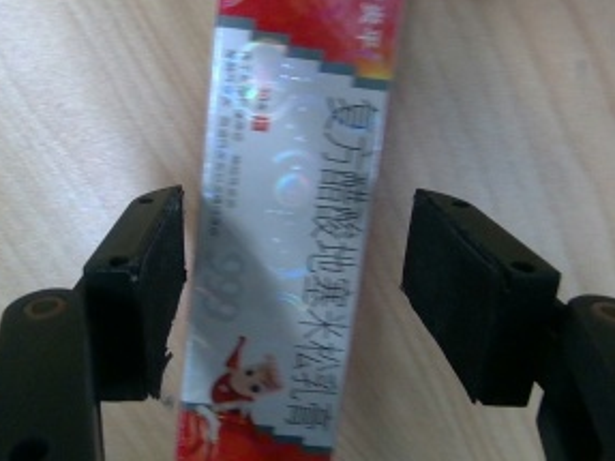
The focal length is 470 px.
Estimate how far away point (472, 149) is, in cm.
13.0
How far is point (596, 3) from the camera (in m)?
0.12
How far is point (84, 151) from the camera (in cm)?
12.5
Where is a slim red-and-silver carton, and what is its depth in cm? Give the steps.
Pixel: (292, 204)
Edges: (203, 193), (369, 212)
Apparent size = sqrt((369 - 203)^2 + (212 - 193)^2) = 167 px
Physical size: about 3.8 cm
Depth = focal length * physical size / apparent size = 470 * 3.8 / 167 = 10.7 cm
